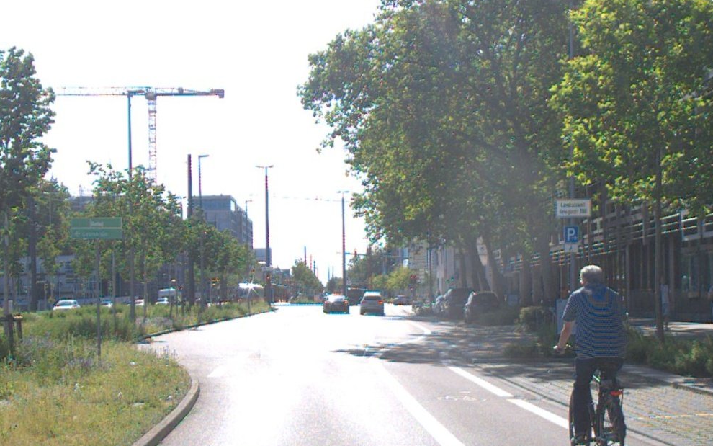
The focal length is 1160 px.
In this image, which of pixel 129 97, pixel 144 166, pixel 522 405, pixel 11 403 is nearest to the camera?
pixel 11 403

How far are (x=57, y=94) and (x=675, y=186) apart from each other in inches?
481

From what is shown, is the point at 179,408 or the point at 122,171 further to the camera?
the point at 122,171

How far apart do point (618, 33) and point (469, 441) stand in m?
13.0

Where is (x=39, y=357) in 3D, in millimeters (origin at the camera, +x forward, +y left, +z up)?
(21508, 5950, -2393)

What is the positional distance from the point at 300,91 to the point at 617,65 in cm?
2582

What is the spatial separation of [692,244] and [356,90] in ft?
47.6

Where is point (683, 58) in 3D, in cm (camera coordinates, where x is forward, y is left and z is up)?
(2284, -629, 300)

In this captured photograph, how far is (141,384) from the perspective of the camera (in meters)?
18.2

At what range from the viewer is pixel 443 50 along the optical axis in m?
42.7

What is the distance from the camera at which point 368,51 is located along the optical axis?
44.8 m

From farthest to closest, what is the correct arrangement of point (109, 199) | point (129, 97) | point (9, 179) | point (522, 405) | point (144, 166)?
point (144, 166), point (129, 97), point (109, 199), point (9, 179), point (522, 405)

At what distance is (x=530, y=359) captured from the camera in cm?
2711

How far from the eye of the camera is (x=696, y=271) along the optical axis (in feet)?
151

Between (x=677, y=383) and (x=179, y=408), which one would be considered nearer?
(x=179, y=408)

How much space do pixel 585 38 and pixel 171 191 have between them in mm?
36393

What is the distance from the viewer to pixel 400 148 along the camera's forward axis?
48.4m

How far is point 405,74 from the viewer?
4443 centimetres

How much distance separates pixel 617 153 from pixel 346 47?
2035cm

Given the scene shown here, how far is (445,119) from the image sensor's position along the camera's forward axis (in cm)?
4486

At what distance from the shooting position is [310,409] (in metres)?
16.1

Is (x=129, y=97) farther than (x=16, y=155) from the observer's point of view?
Yes

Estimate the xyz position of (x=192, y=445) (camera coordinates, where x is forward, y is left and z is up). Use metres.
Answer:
(12.08, 1.72, -2.23)
